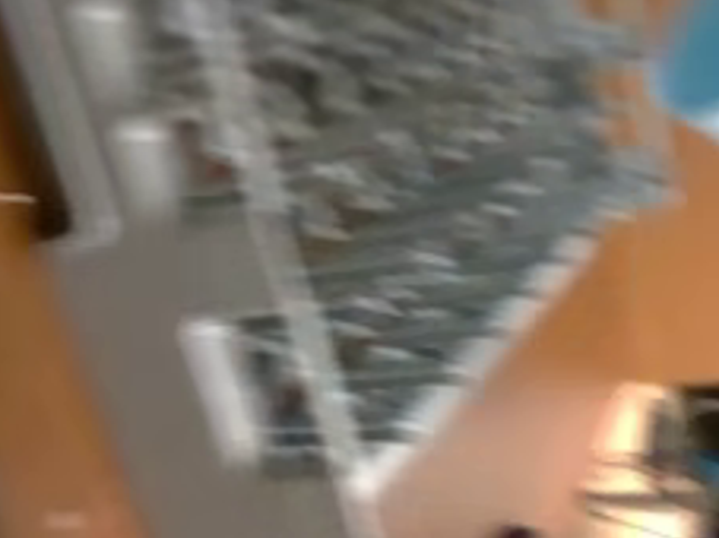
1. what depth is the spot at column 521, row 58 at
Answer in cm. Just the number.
70.9
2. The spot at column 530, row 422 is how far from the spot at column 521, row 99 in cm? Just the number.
23.3
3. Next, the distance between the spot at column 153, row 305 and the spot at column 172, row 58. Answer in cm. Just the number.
8.6
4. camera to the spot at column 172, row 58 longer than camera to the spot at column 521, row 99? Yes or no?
no
